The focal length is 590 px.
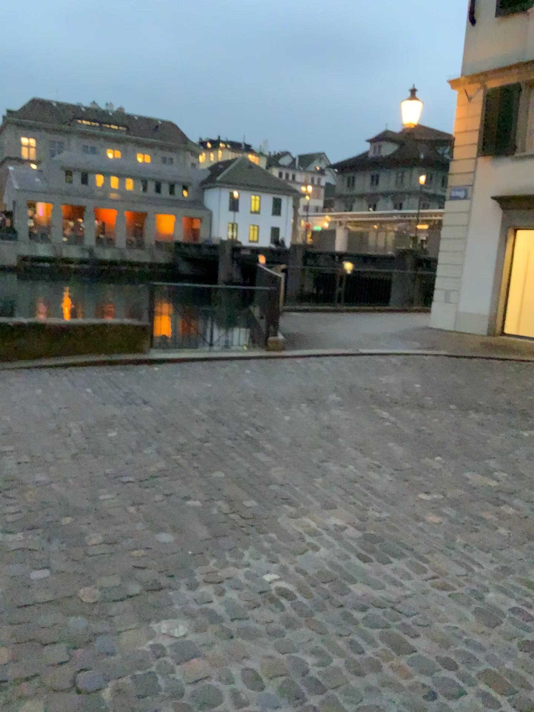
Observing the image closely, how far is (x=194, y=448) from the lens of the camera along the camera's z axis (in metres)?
4.34

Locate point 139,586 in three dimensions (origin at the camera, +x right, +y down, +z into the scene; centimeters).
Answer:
(-52, 97, 242)

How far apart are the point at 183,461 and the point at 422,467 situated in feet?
5.47

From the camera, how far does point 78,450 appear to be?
418 cm

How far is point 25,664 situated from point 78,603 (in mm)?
366

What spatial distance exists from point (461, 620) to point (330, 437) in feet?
8.59

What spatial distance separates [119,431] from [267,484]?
155 cm

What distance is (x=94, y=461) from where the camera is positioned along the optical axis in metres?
3.95

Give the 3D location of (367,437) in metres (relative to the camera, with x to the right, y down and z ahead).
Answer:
(0.84, 0.74, 4.94)

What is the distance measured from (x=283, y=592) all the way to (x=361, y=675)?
1.77 ft

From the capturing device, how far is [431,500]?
138 inches

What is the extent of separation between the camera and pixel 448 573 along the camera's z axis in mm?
2646

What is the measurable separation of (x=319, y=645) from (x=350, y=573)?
546 mm

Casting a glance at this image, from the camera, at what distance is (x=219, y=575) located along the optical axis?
254 cm

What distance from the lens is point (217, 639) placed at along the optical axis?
2.09 metres

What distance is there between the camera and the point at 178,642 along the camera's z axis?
6.77 feet

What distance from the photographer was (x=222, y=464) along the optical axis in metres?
4.02

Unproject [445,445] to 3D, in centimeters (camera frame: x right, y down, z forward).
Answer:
(145, 78, 481)
